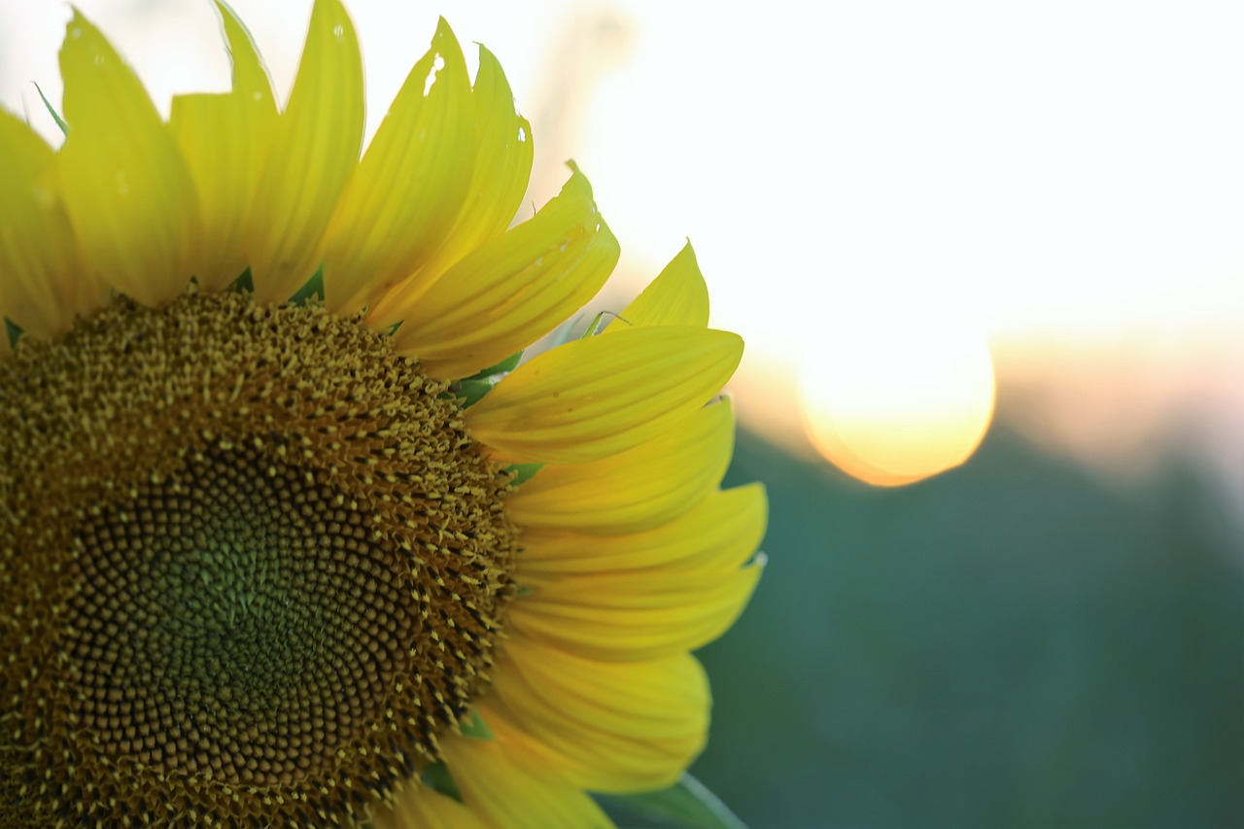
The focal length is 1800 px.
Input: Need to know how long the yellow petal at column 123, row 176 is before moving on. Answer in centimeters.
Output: 5.7
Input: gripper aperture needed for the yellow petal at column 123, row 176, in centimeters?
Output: 2.3
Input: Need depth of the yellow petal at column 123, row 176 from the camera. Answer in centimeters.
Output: 33.8
